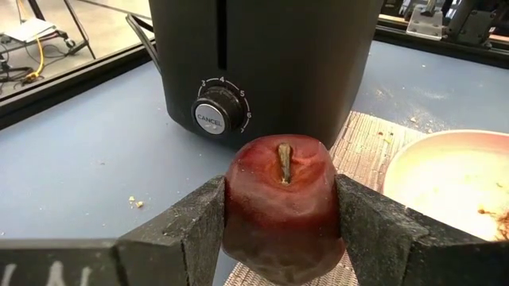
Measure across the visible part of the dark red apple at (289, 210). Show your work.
Real span: about 4.1 cm
Endpoints: (225, 210), (337, 210)
Span in pixels = 337 - 225 = 112 px
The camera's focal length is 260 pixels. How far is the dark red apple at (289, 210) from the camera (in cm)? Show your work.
Distance = focal length * real span / span in pixels = 260 * 4.1 / 112 = 9.5 cm
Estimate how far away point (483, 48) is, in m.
0.367
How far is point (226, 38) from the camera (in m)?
0.139
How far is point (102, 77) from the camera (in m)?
0.284
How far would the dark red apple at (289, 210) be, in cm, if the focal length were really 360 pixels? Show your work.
Distance = focal length * real span / span in pixels = 360 * 4.1 / 112 = 13.2 cm
